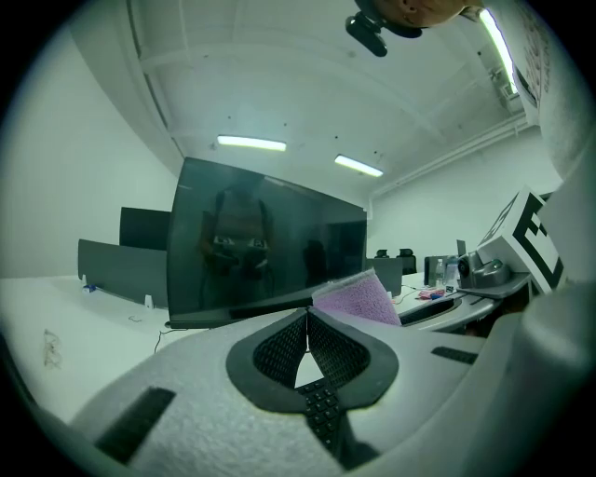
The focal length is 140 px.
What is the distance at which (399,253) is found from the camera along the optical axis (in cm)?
269.4

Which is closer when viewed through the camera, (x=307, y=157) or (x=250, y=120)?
(x=250, y=120)

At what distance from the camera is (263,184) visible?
0.324 metres

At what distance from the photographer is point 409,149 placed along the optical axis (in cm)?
239.6

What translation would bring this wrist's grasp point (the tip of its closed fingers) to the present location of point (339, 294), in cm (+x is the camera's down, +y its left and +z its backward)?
(-0.6, -2.3, -0.2)

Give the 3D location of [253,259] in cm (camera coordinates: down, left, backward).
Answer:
(4.8, 11.1, -30.7)

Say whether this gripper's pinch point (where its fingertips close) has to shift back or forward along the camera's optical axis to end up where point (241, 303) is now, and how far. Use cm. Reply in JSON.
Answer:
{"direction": "forward", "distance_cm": 17.6}

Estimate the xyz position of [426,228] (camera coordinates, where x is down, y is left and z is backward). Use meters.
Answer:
(-0.210, -2.666, -2.439)

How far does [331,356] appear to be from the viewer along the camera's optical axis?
0.239ft

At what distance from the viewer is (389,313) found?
0.325 feet

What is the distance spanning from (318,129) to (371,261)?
110.19 inches

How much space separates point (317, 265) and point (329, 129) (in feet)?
9.725

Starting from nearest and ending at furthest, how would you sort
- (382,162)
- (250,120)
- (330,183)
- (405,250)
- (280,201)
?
(280,201)
(250,120)
(405,250)
(382,162)
(330,183)

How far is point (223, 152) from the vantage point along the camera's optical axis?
2.826 metres

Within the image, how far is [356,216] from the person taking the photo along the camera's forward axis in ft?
1.687

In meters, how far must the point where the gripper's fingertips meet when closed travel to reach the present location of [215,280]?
0.244

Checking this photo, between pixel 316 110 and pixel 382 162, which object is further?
pixel 382 162

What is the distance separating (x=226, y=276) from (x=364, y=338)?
0.290m

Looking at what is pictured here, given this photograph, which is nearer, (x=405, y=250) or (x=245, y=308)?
(x=245, y=308)

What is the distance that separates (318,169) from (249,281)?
3.779m

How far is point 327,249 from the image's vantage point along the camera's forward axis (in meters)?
0.427

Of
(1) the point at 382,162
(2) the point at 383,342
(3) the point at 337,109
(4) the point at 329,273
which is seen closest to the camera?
(2) the point at 383,342

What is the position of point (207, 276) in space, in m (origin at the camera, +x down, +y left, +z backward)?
(0.078, 0.196, -0.252)

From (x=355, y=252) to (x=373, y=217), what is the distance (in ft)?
12.645

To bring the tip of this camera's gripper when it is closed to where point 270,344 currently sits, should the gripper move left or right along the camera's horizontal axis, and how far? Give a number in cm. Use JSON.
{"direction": "left", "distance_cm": 2.5}

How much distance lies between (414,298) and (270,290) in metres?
0.879

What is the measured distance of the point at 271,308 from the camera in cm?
32.1
